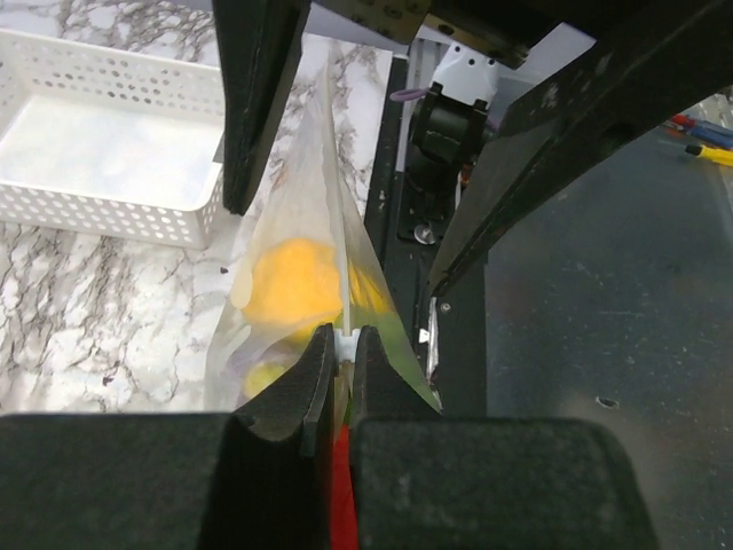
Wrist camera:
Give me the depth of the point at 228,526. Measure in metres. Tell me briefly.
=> Approximately 0.036 m.
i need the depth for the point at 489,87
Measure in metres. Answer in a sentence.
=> It's about 0.434 m away.
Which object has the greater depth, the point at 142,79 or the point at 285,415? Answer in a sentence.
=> It's the point at 142,79.
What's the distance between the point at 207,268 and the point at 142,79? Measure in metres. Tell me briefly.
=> Straight line: 0.254 m.
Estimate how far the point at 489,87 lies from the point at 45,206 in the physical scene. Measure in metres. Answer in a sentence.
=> The distance is about 0.452 m.
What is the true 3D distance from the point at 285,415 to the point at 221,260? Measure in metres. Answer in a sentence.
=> It's about 0.441 m.
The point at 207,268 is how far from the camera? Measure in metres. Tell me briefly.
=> Looks like 0.484 m.
